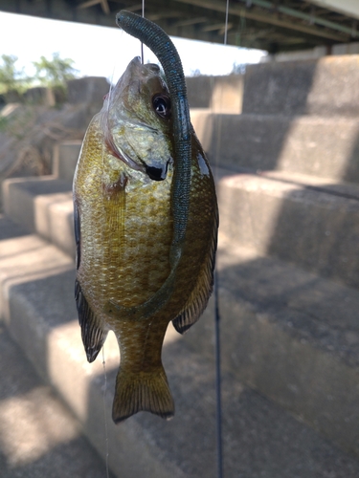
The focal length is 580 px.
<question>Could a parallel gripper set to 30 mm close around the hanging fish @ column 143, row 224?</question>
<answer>No.</answer>
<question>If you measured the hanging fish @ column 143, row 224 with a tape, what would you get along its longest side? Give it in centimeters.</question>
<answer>16.8 cm.</answer>
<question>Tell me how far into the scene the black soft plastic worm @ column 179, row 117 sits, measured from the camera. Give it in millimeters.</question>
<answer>219 mm.</answer>
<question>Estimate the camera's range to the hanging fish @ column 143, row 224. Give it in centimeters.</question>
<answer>24.5 cm.</answer>
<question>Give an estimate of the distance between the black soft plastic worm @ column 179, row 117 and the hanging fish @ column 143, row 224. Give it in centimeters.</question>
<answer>5.0 cm.</answer>
